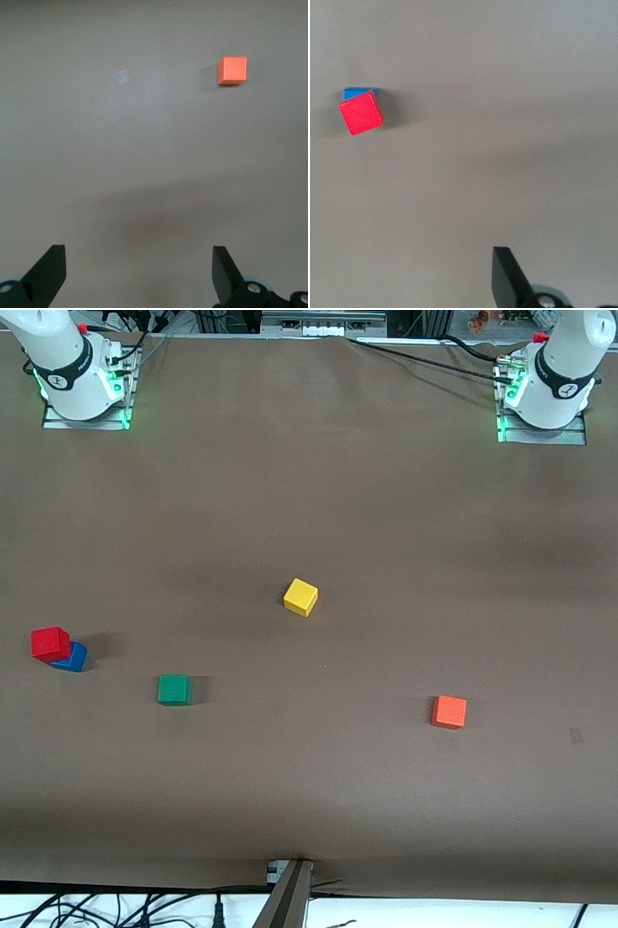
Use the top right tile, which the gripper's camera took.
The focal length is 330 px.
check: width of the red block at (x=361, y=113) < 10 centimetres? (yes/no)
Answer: Yes
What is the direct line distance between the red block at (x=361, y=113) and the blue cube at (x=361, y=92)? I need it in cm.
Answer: 5.8
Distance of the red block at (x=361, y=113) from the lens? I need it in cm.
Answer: 45.8
